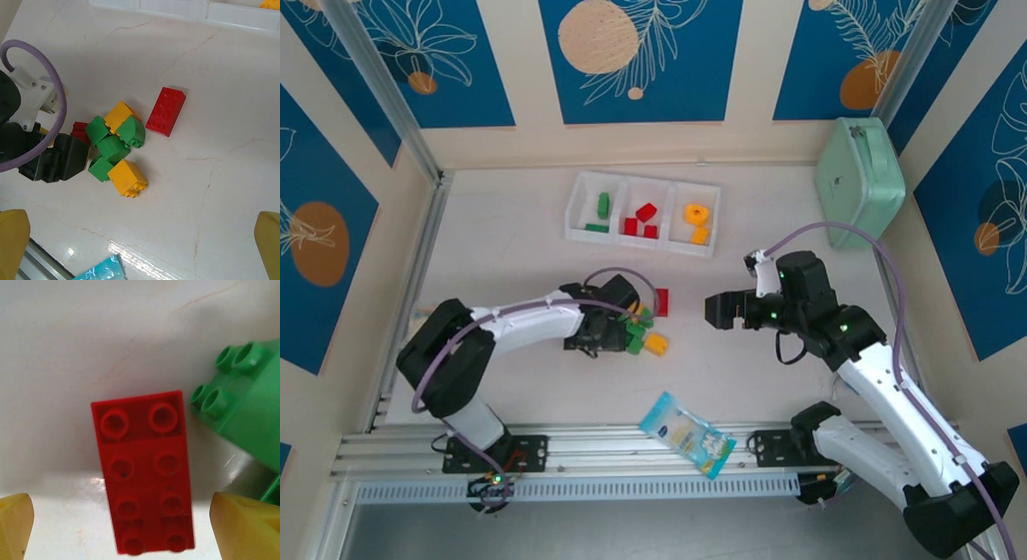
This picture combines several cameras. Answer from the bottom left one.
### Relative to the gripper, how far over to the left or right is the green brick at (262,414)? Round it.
4 cm to the right

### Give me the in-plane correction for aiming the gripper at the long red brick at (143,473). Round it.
1 cm to the right / 2 cm up

